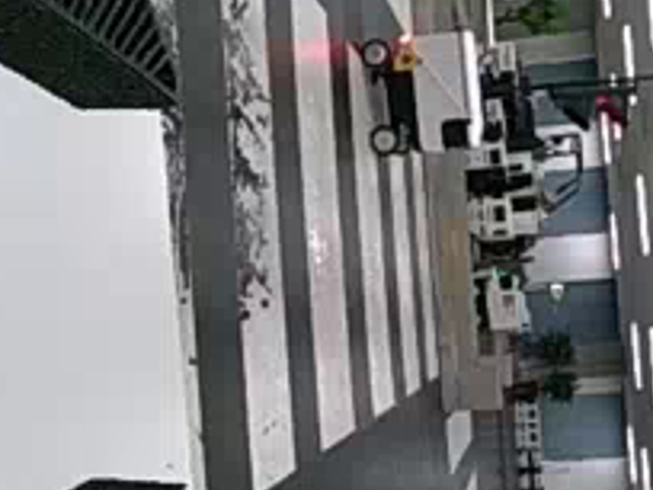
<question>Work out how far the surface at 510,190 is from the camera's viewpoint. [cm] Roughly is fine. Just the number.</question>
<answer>925</answer>
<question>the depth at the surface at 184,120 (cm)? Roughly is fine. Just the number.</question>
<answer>226</answer>
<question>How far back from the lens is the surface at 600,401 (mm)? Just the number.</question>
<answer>12900</answer>
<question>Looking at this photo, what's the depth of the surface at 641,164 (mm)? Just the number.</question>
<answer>9773</answer>
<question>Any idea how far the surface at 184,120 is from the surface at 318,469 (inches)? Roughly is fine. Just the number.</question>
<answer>64</answer>
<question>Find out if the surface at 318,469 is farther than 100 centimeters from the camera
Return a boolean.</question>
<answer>True</answer>
